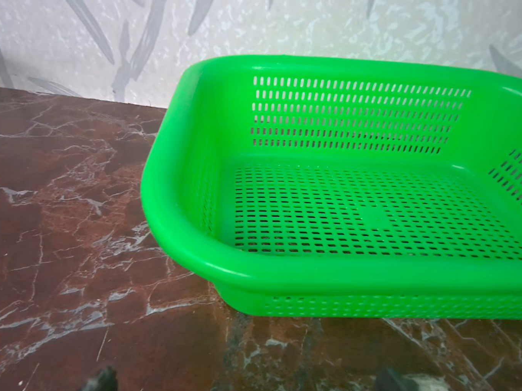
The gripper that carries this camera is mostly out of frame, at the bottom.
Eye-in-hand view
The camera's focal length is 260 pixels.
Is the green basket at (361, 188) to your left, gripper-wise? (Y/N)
N.
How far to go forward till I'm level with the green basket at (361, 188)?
8.4 inches.
